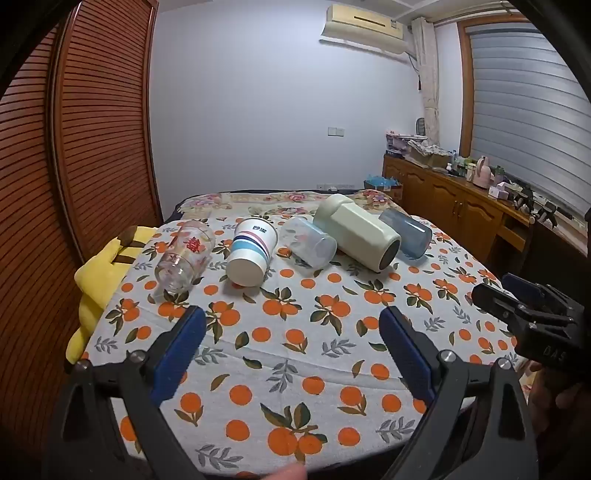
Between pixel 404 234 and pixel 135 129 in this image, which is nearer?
pixel 404 234

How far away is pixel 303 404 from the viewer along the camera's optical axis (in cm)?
16.4

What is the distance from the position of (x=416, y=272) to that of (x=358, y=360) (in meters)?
0.21

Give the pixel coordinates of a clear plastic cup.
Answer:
[308,242]

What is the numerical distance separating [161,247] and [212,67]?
6.773 feet

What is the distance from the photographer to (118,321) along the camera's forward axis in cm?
21.6

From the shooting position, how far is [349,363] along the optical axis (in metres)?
0.20

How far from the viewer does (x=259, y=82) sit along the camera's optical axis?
168.7 cm

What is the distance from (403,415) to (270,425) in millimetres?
119

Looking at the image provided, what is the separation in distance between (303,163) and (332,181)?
0.38 meters

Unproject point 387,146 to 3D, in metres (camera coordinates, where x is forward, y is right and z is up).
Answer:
(2.189, 1.031, 1.082)

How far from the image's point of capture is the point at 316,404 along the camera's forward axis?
0.539 feet

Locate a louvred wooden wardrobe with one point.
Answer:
(74, 166)

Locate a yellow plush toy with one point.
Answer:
[99, 288]

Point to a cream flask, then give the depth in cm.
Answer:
(356, 230), 33.0 cm

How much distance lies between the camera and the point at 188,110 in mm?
1695

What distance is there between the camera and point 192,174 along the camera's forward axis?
202.5 cm

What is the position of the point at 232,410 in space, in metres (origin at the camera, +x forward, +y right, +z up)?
(0.153, -0.053, -0.144)

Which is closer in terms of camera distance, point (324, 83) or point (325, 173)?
point (324, 83)

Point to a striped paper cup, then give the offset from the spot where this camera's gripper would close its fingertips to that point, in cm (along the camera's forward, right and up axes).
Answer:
(251, 251), offset (15.5, -5.4, 2.7)

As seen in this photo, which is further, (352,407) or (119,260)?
(119,260)

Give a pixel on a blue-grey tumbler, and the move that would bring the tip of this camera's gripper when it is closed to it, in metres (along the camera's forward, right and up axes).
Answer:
(406,230), offset (0.240, 0.201, 0.059)

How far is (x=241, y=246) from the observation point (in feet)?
0.95
